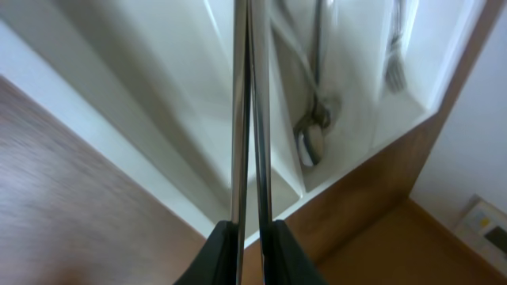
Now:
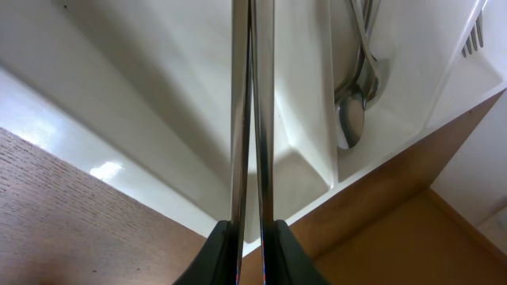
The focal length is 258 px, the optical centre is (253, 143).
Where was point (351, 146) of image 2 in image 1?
[315, 164]
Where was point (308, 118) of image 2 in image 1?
[277, 144]
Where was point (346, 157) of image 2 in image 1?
[312, 172]
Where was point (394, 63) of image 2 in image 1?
[341, 100]
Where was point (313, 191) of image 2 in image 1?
[285, 200]
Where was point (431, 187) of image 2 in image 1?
[410, 197]
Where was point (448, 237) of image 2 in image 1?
[428, 242]
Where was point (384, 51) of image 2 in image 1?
[332, 92]
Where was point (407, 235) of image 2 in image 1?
[391, 243]
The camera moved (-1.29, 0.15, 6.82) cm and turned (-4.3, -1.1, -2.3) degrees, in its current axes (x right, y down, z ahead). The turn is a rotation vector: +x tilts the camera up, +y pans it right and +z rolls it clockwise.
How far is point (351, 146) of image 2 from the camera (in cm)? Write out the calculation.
In image 1: (315, 164)
Lens distortion: small
Corrected for the turn = (315, 164) rotated by (4.3, 1.1, 2.3) degrees = (320, 147)
Parallax in x = 320 - 351 = -31 px
Pixels from centre = 320 - 253 = 67 px
Depth = (focal length × move right - pixels from centre × move ahead) / parallax = (258 × (-1.29) - 67 × 6.82) / (-31) = (-332.82 - 456.94) / (-31) = -789.76 / (-31) = 25.5 cm
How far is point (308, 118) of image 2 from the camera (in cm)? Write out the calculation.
In image 1: (277, 144)
Lens distortion: small
Corrected for the turn = (277, 144) rotated by (4.3, 1.1, 2.3) degrees = (282, 126)
Parallax in x = 282 - 308 = -26 px
Pixels from centre = 282 - 253 = 29 px
Depth = (focal length × move right - pixels from centre × move ahead) / parallax = (258 × (-1.29) - 29 × 6.82) / (-26) = (-332.82 - 197.78) / (-26) = -530.6 / (-26) = 20.4 cm
